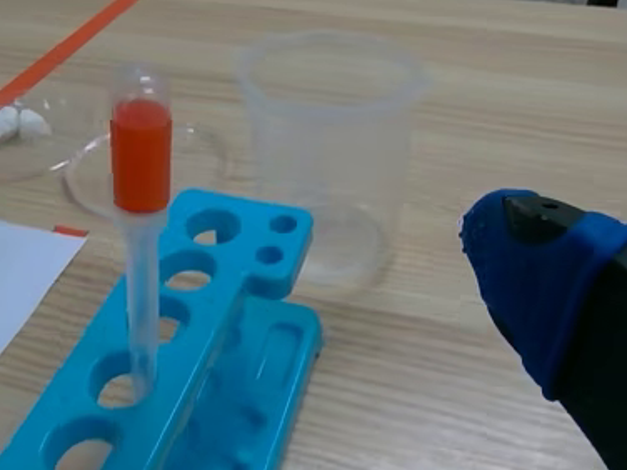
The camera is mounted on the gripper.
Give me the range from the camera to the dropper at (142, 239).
~13.6 centimeters

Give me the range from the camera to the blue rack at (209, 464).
~22.0 centimeters

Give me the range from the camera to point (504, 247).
~10.8 centimeters

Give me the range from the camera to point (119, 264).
~31.1 centimeters

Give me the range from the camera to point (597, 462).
~24.2 centimeters

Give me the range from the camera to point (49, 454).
~16.0 centimeters

